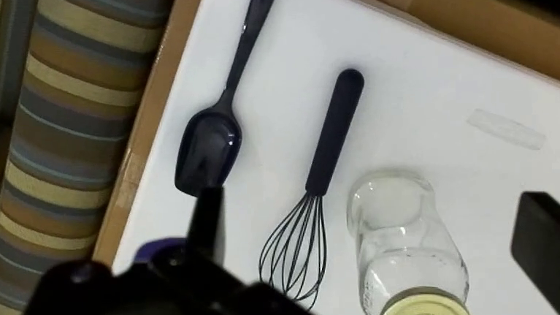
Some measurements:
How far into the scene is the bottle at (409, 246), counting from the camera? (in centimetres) 45.1 centimetres
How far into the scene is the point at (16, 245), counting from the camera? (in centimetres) 66.8 centimetres
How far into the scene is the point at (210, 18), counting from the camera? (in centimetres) 47.0 centimetres
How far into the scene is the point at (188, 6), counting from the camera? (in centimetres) 50.1 centimetres
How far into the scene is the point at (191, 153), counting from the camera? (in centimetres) 50.0 centimetres
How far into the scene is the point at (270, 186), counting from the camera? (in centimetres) 53.8 centimetres
